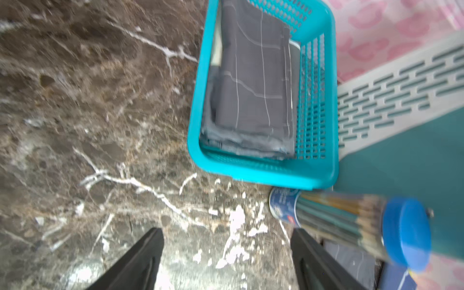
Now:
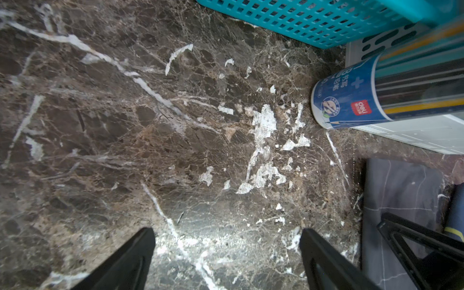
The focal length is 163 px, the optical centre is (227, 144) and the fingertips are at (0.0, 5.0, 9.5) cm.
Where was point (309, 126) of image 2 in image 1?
[268, 218]
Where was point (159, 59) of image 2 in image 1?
[176, 185]
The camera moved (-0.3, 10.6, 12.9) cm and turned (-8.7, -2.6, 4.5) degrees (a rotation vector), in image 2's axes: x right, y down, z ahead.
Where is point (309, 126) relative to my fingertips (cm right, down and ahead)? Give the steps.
Same point in image 1: (268, 218)
Lens distortion: small, but non-square pixels can throw off triangulation
Depth ≈ 22.0 cm
Right of the camera ≈ 11.2 cm
Down from the camera ≈ -2.3 cm
Offset = (right, down, depth) - fingertips = (11.2, -2.3, 22.0) - (0.0, 5.0, 9.5) = (11.2, -7.3, 12.5) cm
Would closing now pinch that exact spot? no
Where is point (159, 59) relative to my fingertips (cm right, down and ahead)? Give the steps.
Same point in image 1: (176, 185)
Lens distortion: small, but non-square pixels can throw off triangulation
Depth ≈ 15.7 cm
Right of the camera ≈ -6.6 cm
Down from the camera ≈ -7.7 cm
Offset = (right, down, depth) - fingertips = (-6.6, -7.7, 15.7) - (0.0, 5.0, 9.5) = (-6.6, -12.7, 6.2) cm
Would closing now pinch that exact spot? no
